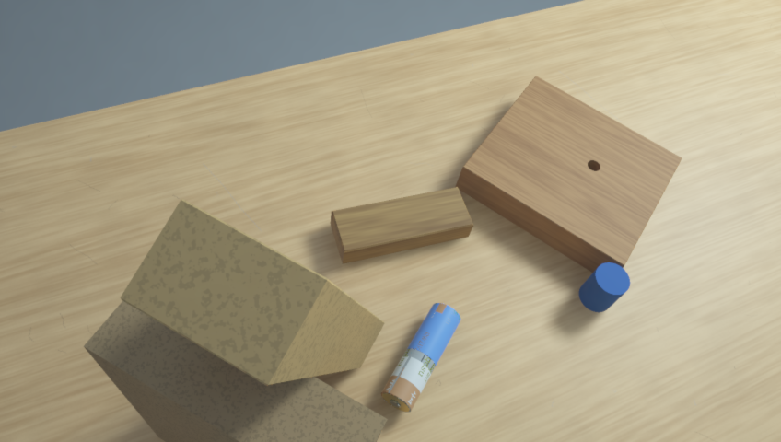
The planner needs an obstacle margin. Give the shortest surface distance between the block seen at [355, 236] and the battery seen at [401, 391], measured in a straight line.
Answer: 4.8 cm
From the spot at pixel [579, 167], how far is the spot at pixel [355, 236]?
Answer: 18.0 cm
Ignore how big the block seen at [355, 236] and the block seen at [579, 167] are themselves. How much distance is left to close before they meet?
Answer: 1.1 cm
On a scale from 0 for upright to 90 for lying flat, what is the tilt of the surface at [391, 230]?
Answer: 90 deg
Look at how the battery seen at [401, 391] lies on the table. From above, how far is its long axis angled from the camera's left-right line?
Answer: 60 deg
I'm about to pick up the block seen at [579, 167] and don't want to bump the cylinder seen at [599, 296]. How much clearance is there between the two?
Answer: 0.5 cm
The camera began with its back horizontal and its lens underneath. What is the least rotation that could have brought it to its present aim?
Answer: 32 deg
